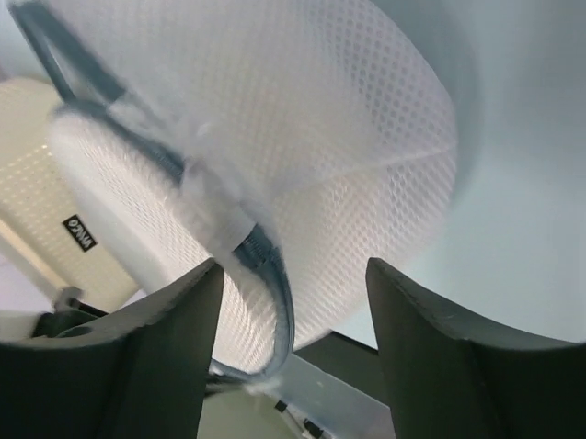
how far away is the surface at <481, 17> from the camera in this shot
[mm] ~135 mm
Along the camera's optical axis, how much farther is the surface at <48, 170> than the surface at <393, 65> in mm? ~315 mm
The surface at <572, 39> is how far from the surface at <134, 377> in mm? ~167 mm
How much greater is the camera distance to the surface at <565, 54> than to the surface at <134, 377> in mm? ~56 mm
